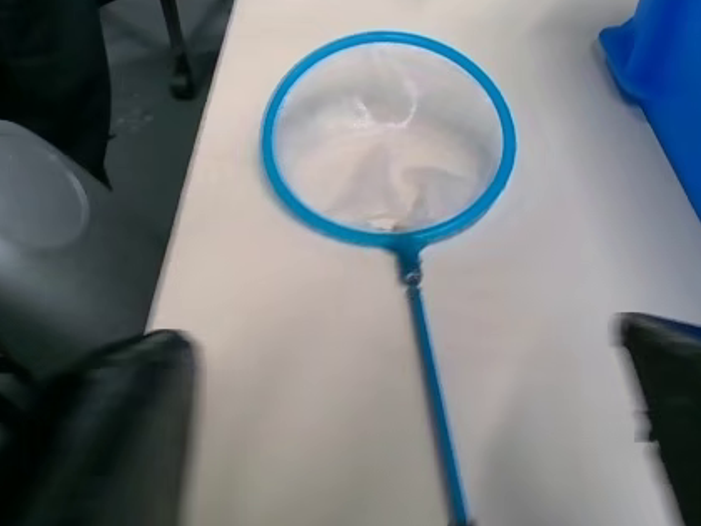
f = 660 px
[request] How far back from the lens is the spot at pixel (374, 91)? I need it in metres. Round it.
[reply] About 0.23 metres.
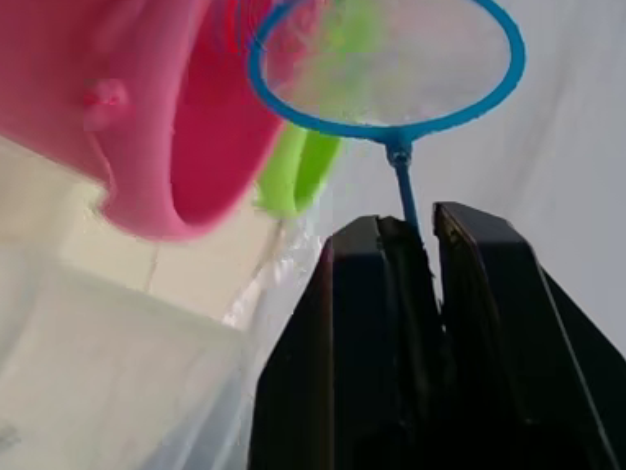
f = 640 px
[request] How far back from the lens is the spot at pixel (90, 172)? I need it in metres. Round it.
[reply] About 0.16 metres.
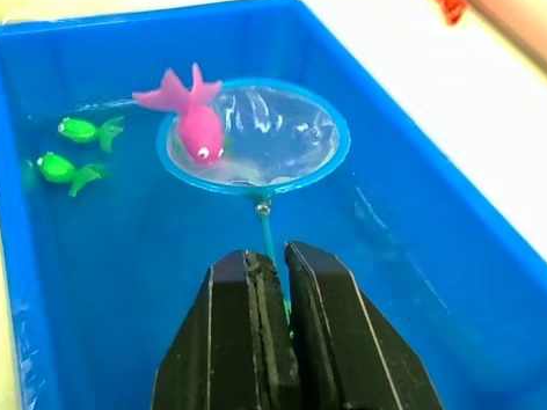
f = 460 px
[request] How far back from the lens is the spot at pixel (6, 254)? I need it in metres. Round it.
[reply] About 0.15 metres.
